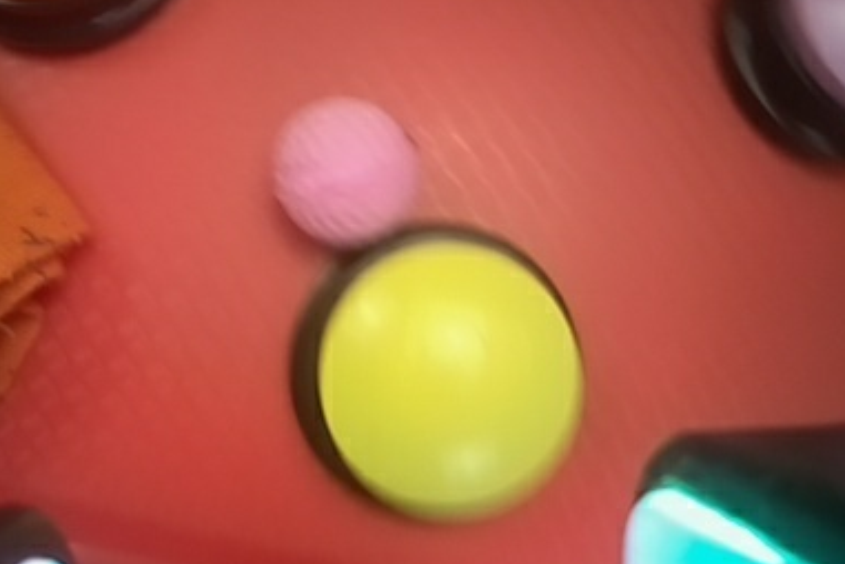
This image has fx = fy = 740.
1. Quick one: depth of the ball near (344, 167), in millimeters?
214 mm
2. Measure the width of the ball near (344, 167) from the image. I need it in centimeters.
4.3 cm
